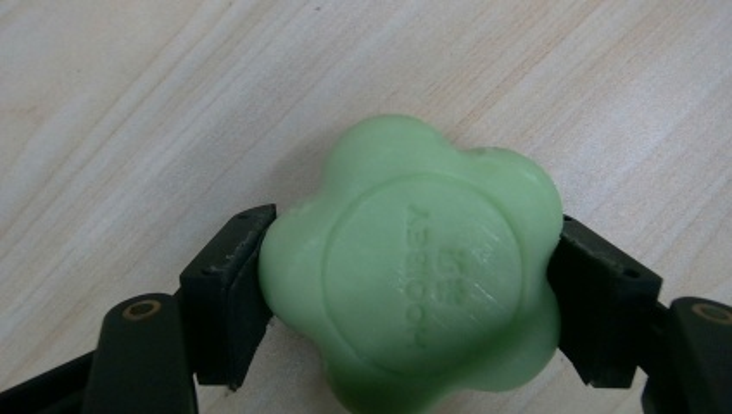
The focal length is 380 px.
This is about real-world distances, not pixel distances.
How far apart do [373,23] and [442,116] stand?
0.110 ft

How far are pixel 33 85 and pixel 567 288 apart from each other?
151 mm

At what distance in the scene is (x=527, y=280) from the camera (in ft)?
0.239

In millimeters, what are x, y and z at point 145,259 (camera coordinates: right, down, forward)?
(-64, 15, 107)

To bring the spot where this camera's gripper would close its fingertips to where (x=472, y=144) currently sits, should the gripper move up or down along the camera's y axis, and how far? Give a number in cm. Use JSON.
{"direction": "up", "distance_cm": 2.6}

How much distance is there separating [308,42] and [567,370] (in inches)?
4.79

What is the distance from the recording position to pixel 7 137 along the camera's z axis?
0.107 meters

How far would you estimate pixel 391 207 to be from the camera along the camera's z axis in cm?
6.8

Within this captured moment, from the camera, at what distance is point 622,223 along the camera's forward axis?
0.109m

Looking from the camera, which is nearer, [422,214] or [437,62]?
[422,214]

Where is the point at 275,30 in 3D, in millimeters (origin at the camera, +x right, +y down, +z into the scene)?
(-26, -51, 108)

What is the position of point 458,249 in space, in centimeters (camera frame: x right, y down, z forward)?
(1.7, 0.8, 7.0)

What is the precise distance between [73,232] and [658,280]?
142mm

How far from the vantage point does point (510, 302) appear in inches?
2.83

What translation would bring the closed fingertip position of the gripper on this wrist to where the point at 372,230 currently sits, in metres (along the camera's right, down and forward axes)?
(-0.009, -0.003, -0.045)

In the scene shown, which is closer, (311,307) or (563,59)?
(311,307)

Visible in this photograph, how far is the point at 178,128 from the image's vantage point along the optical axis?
0.107 meters

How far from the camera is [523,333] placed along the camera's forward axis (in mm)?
75

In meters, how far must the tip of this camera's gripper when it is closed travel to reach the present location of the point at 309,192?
0.029

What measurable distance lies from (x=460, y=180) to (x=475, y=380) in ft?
0.132

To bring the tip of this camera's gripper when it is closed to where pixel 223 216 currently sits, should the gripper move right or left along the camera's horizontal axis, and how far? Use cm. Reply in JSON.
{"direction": "left", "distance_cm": 5.1}

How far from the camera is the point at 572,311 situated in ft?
0.256

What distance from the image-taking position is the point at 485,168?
72 millimetres

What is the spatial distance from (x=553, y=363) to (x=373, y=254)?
7.5cm

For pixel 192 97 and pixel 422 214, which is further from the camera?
pixel 192 97
